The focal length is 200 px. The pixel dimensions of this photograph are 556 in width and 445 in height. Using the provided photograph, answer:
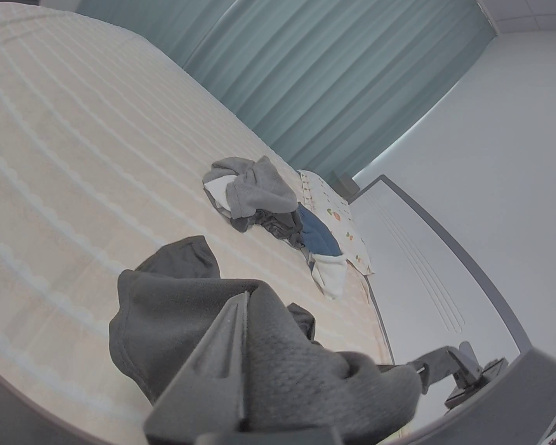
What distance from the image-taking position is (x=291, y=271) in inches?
21.15

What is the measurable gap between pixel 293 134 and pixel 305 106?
24.2 cm

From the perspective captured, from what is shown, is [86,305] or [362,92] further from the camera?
[362,92]

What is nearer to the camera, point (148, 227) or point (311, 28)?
point (148, 227)

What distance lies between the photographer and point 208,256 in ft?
1.10

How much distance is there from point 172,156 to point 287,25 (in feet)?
4.80

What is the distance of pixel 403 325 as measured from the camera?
0.68 metres

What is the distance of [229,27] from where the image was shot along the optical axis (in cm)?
105.8

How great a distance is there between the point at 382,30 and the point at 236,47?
1146 millimetres

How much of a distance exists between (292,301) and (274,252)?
5.23 inches

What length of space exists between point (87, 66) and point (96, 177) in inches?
17.35

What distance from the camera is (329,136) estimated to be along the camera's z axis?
60.98 inches

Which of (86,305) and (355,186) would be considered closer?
(86,305)

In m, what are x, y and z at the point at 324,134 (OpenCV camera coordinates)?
(0.393, -0.702, 1.543)

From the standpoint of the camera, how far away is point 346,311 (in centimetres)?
64.2

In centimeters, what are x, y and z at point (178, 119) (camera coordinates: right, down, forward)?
(-31.8, -33.0, 54.9)

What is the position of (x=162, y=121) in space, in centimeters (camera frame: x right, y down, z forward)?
(-32.5, -28.3, 46.8)

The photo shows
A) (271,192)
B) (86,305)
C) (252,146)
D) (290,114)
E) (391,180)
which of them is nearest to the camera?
(86,305)

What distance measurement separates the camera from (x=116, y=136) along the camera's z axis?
1.003 feet

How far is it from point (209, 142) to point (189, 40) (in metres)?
1.31

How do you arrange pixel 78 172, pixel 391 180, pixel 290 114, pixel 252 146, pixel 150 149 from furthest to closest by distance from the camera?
pixel 290 114 → pixel 391 180 → pixel 252 146 → pixel 150 149 → pixel 78 172

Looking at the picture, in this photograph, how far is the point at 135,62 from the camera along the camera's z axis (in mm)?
540

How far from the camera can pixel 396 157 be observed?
4.614 feet
